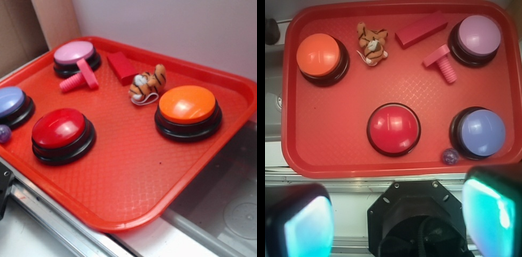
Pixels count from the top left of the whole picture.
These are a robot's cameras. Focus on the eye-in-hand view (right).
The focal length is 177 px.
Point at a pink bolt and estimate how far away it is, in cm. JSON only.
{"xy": [442, 63], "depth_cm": 28.8}
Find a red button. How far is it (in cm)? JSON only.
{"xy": [393, 129], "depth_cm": 26.6}
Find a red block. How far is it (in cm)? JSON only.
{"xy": [423, 29], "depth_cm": 29.4}
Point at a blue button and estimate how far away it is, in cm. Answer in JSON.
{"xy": [479, 132], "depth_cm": 26.7}
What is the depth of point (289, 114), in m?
0.285
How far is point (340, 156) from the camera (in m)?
0.292
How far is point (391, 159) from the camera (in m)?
0.295
